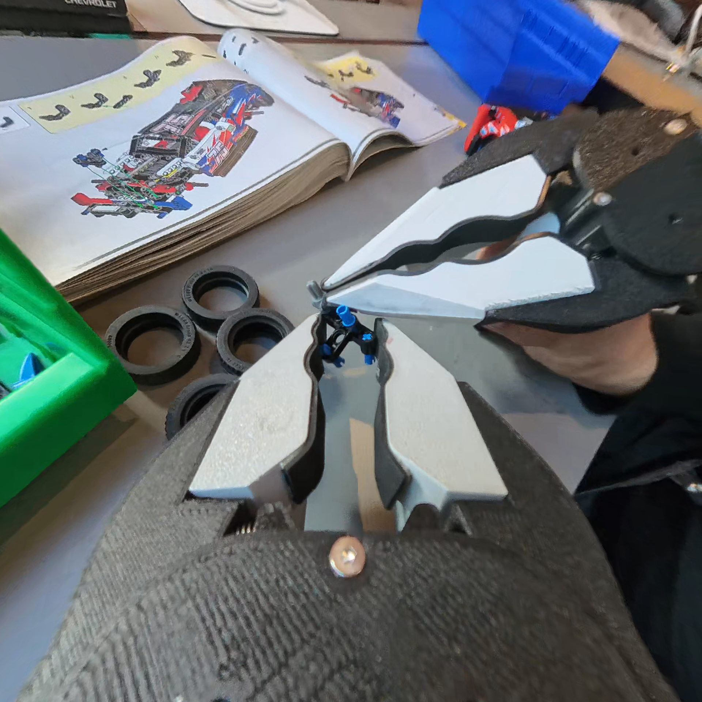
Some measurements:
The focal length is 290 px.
the spot at pixel (x=168, y=63) compared to the short grey pin located at (x=314, y=290), nearer ... the short grey pin located at (x=314, y=290)
range to the open instruction booklet located at (x=171, y=152) ... 0.21 m
the spot at pixel (x=351, y=222) depth ... 0.26 m
which nearer the spot at pixel (x=31, y=208) vs the spot at pixel (x=3, y=621) ... the spot at pixel (x=3, y=621)
further back: the spot at pixel (x=381, y=84) or the spot at pixel (x=393, y=314) ... the spot at pixel (x=381, y=84)
the spot at pixel (x=151, y=127) camera range ... 0.23 m
